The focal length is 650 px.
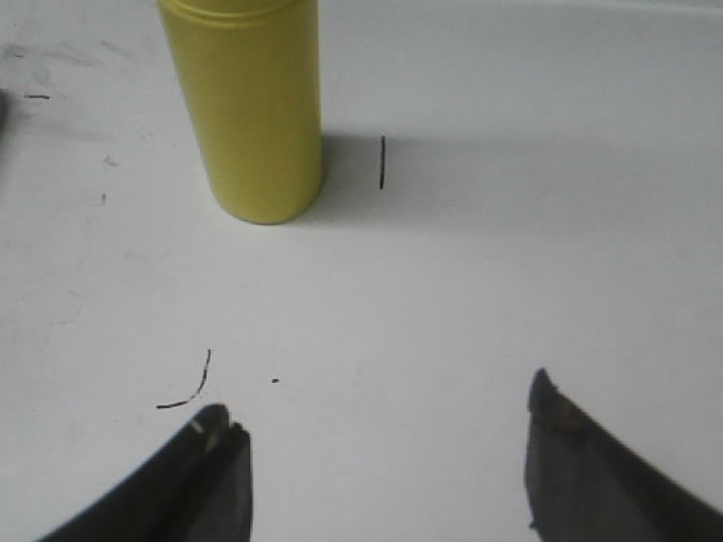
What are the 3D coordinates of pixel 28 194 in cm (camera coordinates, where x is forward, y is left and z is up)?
(36.3, 18.2, 4.2)

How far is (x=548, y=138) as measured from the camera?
15.69 inches

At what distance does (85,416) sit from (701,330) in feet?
1.020

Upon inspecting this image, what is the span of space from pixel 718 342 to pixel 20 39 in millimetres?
444

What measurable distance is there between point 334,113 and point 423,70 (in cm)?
6.7

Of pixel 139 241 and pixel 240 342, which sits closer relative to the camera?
pixel 240 342

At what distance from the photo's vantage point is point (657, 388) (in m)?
0.326

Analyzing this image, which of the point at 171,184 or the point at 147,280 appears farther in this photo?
the point at 171,184

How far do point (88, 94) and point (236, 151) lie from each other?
0.150 meters

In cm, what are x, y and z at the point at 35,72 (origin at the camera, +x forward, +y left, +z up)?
(40.2, 19.8, 12.1)

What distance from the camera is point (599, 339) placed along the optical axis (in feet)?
1.107

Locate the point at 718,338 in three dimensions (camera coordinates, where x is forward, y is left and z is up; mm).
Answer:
(340, -186, -35)

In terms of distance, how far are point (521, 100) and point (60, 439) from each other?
32.1 cm

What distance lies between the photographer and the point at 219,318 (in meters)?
0.335

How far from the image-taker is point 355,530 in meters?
0.291

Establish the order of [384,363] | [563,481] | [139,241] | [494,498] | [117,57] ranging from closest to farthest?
1. [563,481]
2. [494,498]
3. [384,363]
4. [139,241]
5. [117,57]

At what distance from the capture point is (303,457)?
0.999 feet

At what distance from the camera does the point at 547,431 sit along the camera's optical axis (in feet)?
0.329

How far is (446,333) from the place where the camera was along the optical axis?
0.336 m

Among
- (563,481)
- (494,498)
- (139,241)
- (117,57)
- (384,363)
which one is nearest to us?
(563,481)

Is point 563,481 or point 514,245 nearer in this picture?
point 563,481

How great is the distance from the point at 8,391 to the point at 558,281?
0.920 feet

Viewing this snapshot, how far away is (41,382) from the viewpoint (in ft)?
1.037
